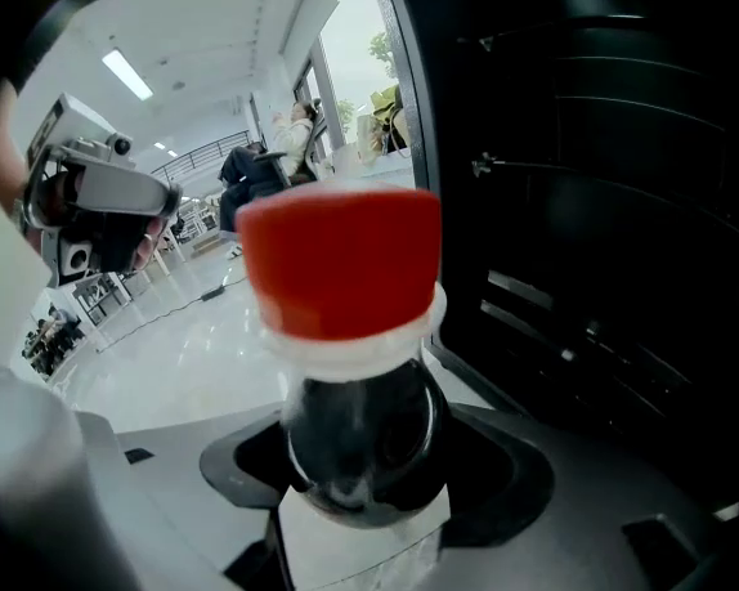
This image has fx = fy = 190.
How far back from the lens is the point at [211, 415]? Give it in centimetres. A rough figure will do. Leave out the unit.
27
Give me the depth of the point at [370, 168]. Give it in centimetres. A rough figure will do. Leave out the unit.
112
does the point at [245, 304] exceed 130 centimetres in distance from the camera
no
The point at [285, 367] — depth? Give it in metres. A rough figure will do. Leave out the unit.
0.35
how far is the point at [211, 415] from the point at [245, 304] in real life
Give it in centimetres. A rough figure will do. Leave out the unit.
43
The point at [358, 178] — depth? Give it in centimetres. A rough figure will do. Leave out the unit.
131
